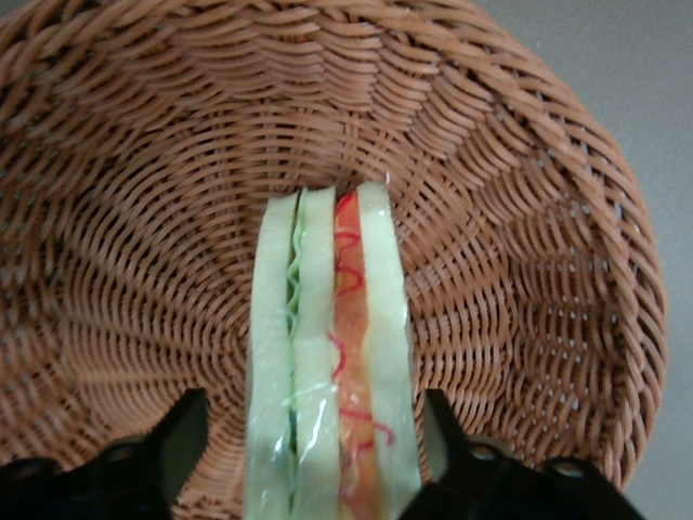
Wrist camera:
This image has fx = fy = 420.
(1) How would the fingertips need to move, in cm along the camera axes x right, y down, z forward, to reach the sandwich? Give x, y, z.
Solution: (0.7, -2.5, -3.9)
